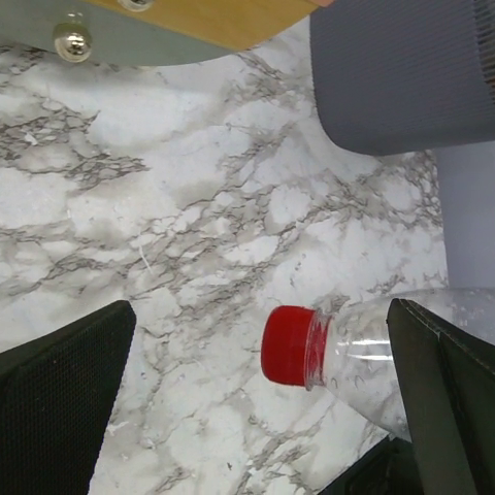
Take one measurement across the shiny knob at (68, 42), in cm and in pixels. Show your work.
True size ≈ 2.1 cm
Endpoints: (55, 42), (91, 42)
Apparent size = 91 − 55 = 36 px
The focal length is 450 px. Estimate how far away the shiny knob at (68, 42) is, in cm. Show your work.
Depth = focal length × true size / apparent size = 450 × 2.1 / 36 = 26.2 cm
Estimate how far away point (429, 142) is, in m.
0.517
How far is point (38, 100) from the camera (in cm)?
31.7
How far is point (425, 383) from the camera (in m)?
0.114
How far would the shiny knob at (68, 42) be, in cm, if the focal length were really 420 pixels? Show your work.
Depth = focal length × true size / apparent size = 420 × 2.1 / 36 = 24.5 cm
